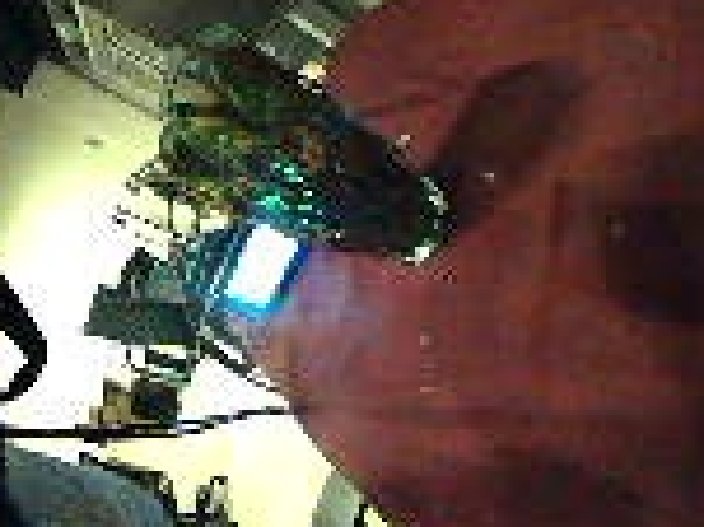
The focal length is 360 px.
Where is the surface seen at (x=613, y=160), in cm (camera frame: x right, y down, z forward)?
(17.8, -6.1, 20.1)

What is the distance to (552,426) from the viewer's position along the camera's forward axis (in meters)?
0.188

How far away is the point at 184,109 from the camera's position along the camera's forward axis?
224 millimetres

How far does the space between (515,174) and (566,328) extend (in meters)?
0.135

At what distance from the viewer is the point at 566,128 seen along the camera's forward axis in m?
0.240

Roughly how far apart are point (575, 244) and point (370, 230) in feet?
0.500

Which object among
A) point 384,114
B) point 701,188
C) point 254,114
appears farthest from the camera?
point 384,114

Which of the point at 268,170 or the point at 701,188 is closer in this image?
the point at 701,188

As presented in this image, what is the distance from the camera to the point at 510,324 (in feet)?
0.772

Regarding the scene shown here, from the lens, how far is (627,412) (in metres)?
0.156

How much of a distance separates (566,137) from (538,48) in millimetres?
133

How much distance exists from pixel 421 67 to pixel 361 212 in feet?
1.108

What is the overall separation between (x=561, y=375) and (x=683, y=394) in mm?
71

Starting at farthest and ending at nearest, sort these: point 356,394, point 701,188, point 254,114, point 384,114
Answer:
point 384,114
point 356,394
point 254,114
point 701,188

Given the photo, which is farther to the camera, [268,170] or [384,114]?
[384,114]

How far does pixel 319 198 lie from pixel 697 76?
287 millimetres

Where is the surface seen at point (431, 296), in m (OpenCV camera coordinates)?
(0.066, 0.029, 0.305)

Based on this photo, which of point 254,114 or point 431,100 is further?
point 431,100

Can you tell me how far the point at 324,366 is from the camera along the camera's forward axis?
0.396m

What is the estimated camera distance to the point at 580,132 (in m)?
0.228

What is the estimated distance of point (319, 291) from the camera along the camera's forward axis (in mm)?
461

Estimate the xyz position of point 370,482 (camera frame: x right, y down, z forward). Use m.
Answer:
(0.011, 0.183, 0.285)

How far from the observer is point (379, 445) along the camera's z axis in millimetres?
291
